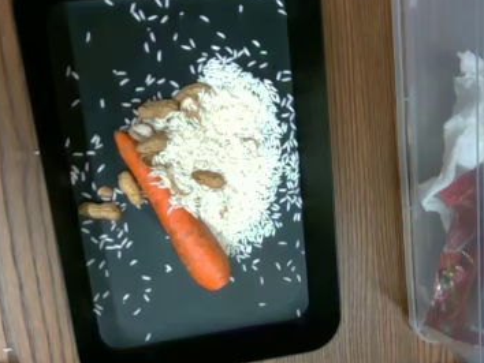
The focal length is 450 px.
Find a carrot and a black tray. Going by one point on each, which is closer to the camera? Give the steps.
Carrot: pixel (201, 254), depth ~ 31.1 cm
Black tray: pixel (198, 329), depth ~ 34.5 cm
Depths: 31.1 < 34.5
Closer to the camera: carrot
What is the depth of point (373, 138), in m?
0.342
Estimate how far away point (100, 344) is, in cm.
33.5
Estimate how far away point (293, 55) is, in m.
0.317
